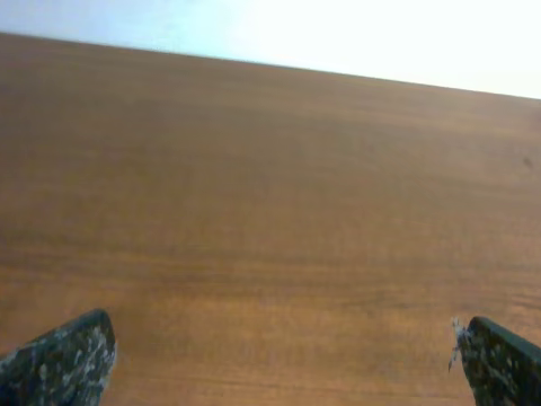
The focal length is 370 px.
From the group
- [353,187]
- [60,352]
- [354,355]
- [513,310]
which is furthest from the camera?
[353,187]

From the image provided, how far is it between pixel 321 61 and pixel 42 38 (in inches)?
16.96

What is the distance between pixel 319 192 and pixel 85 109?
292 mm

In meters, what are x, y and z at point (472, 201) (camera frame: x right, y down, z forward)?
(0.209, -0.002, 0.364)

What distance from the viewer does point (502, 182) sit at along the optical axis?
15.47 inches

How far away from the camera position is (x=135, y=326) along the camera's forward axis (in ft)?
0.798

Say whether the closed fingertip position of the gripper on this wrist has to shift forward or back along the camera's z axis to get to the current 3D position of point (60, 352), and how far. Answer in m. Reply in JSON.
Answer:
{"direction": "back", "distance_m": 0.020}

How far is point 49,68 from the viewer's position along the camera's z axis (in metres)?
0.509

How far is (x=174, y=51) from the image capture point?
22.93 inches

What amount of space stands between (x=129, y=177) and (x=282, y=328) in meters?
0.207

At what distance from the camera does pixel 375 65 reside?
56.9 centimetres

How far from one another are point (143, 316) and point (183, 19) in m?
0.463

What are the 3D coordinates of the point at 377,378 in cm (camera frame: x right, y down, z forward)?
(6.7, 11.1, 22.6)

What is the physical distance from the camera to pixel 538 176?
0.406m

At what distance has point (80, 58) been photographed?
54.1 centimetres

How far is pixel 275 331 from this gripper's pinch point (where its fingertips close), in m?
0.160

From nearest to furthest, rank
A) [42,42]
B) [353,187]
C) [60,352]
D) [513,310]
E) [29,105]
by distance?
[60,352] < [513,310] < [353,187] < [29,105] < [42,42]

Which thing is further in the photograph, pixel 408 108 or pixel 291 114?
pixel 408 108

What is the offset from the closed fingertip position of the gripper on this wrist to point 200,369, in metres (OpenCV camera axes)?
(-0.048, 0.067, 0.130)

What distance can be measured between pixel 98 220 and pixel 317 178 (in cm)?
20.3

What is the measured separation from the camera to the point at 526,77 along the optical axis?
1.825 feet

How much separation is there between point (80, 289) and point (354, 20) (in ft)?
1.623

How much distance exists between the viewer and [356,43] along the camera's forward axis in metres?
0.549

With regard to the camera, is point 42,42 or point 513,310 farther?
point 42,42

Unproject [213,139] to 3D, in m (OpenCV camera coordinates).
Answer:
(-0.063, -0.071, 0.413)

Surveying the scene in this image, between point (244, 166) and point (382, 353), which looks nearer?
point (382, 353)

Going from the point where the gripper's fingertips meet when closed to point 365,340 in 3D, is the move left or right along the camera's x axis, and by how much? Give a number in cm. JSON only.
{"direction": "right", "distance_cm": 5.9}
